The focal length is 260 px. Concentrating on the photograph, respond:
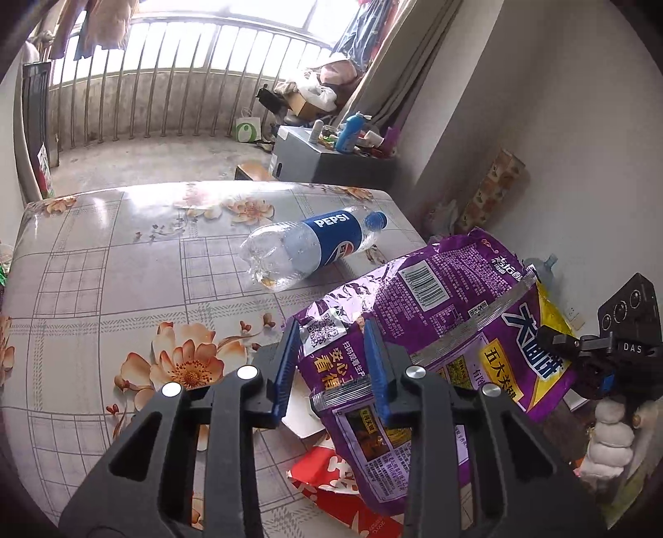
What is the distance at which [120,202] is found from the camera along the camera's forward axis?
27.6 centimetres

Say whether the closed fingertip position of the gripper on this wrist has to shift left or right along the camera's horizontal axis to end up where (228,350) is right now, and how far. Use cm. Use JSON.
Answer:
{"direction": "left", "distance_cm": 9.5}

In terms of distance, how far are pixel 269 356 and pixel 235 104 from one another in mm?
2315

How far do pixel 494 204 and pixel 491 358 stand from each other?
1622 mm

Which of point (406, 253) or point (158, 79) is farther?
point (158, 79)

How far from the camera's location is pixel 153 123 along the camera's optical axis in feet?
4.77

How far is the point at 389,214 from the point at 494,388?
490mm

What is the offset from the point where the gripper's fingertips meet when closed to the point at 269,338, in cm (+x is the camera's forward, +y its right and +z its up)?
(10.2, -6.2, -3.7)

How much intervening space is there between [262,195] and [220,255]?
0.16 metres

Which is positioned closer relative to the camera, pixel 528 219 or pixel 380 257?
pixel 380 257

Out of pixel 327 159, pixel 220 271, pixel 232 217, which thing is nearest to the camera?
pixel 220 271

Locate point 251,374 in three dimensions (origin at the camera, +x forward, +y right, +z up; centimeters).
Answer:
(7.8, -2.8, -3.8)

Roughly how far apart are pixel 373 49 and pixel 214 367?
2.02 meters

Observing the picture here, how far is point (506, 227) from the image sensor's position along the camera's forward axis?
144.3 cm

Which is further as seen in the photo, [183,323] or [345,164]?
[345,164]

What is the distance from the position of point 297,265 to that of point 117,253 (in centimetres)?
22.5

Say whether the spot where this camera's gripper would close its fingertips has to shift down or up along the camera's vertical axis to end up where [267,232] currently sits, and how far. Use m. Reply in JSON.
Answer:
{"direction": "up", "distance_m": 0.065}

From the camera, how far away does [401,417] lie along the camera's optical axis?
0.221 feet

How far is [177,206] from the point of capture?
1.035 ft

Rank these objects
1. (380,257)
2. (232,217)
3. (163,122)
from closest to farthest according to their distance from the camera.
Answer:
(232,217) → (380,257) → (163,122)

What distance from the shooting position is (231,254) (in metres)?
0.29

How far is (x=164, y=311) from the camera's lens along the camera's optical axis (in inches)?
8.12

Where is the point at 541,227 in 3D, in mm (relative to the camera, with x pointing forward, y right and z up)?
(1225, 1341, 235)

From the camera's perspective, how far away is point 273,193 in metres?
0.42

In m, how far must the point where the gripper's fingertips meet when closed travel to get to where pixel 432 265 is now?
0.09

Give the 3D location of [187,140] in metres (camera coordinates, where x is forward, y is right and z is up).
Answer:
(1.629, -1.178, 0.998)

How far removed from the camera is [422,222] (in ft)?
5.23
